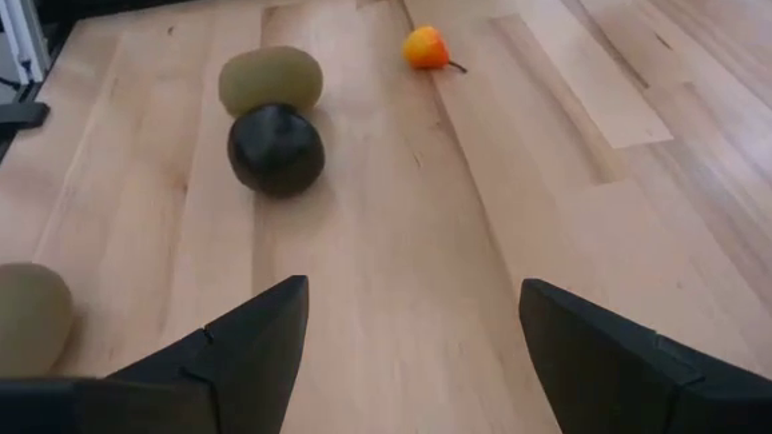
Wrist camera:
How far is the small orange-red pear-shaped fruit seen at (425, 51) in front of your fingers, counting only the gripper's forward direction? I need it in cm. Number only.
25.7
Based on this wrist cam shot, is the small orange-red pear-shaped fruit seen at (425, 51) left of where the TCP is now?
No
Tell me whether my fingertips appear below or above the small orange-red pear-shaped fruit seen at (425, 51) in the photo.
Below
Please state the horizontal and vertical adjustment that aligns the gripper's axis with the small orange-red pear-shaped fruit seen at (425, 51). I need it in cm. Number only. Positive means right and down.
2.2, -6.0
